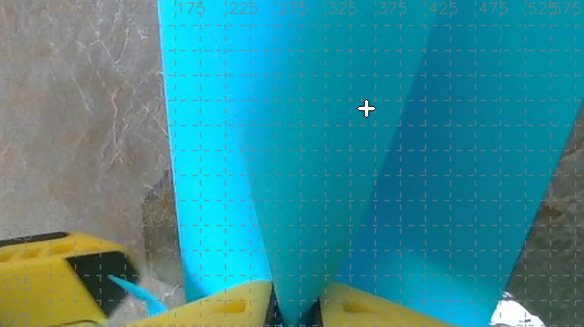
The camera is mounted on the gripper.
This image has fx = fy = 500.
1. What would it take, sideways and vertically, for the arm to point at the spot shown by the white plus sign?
Right: 1.4 cm, up: 3.2 cm.
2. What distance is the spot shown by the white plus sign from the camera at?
Approximately 9.5 cm.
